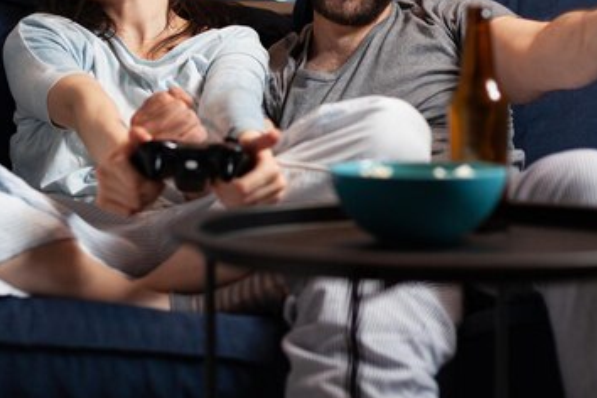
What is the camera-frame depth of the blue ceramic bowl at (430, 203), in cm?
104.9
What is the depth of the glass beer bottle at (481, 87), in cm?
125.8
